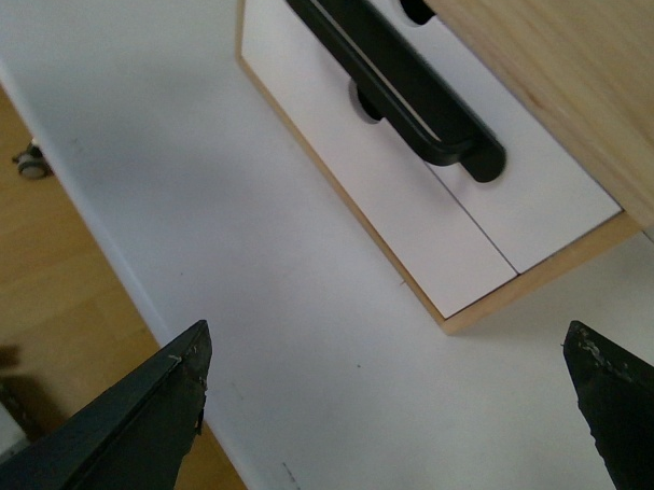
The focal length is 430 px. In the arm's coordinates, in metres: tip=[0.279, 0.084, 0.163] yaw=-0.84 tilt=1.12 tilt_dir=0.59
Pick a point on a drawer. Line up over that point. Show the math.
Drawer: at (448, 255)
Spot straight below the gripper: (258, 450)
Offset right in the image ≈ 0.114 m
Offset up in the image ≈ 0.124 m
Image right, in the arm's axes = (cos(yaw), sin(yaw)) = (cos(-0.84), sin(-0.84)) = (0.667, -0.745)
Image up, in the arm's axes = (-sin(yaw), cos(yaw)) = (0.745, 0.667)
Move = offset right * image right + offset up * image up = 0.114 * (0.667, -0.745) + 0.124 * (0.745, 0.667) = (0.168, -0.002) m
New position = tip + move = (0.279, 0.084) + (0.168, -0.002) = (0.447, 0.082) m
Distance to move = sqrt(0.168^2 + (-0.002)^2) = 0.168 m
Lined up already (within 0.02 m)? 0.168 >= 0.02, so no
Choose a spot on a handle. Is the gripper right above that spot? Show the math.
Handle: at (393, 78)
Spot straight below the gripper: (258, 450)
Offset right in the image ≈ 0.036 m
Offset up in the image ≈ 0.177 m
Image right, in the arm's axes = (cos(yaw), sin(yaw)) = (cos(-0.84), sin(-0.84)) = (0.667, -0.745)
Image up, in the arm's axes = (-sin(yaw), cos(yaw)) = (0.745, 0.667)
Move = offset right * image right + offset up * image up = 0.036 * (0.667, -0.745) + 0.177 * (0.745, 0.667) = (0.156, 0.091) m
New position = tip + move = (0.279, 0.084) + (0.156, 0.091) = (0.435, 0.175) m
Distance to move = sqrt(0.156^2 + 0.091^2) = 0.181 m
Lined up (within 0.02 m)? 0.181 >= 0.02, so no
